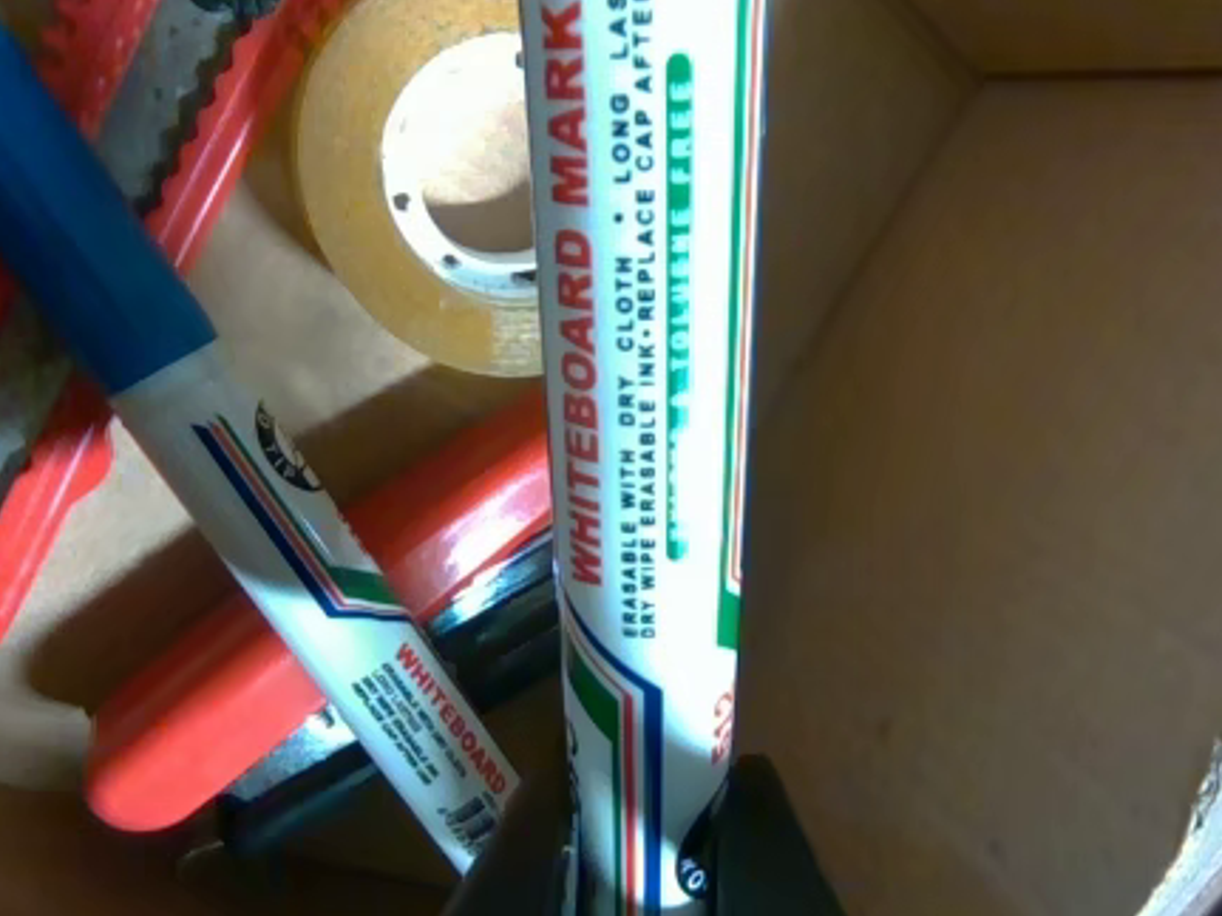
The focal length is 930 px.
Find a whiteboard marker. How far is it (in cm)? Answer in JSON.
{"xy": [18, 168], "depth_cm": 9.7}
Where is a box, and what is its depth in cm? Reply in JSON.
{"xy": [1141, 432], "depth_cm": 11.1}
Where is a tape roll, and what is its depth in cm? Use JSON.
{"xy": [423, 49], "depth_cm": 11.2}
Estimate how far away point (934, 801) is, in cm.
11.3
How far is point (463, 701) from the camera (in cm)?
12.7
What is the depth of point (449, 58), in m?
0.11
